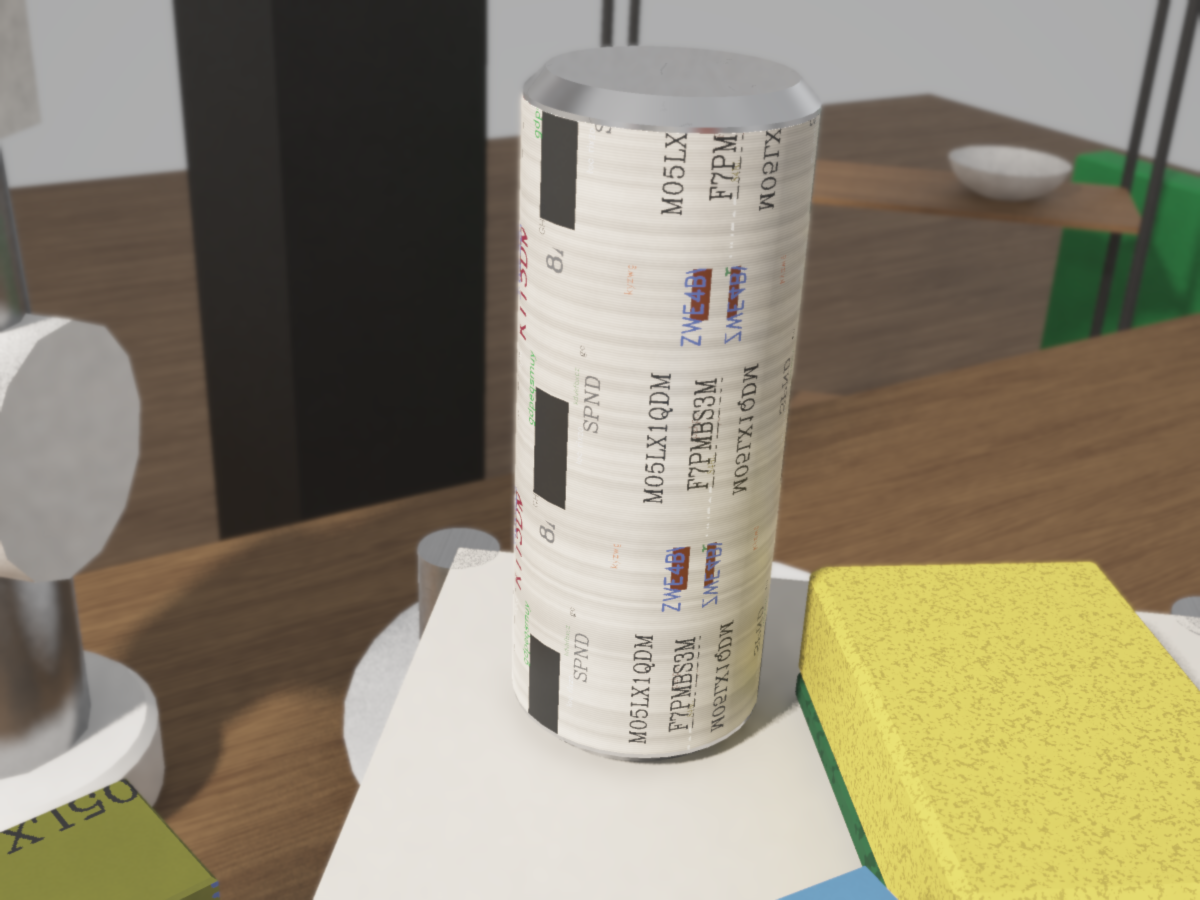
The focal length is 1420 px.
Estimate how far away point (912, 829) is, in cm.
23.4
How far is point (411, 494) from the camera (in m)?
2.11
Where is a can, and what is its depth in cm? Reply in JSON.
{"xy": [653, 386], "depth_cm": 24.8}
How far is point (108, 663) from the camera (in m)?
0.59
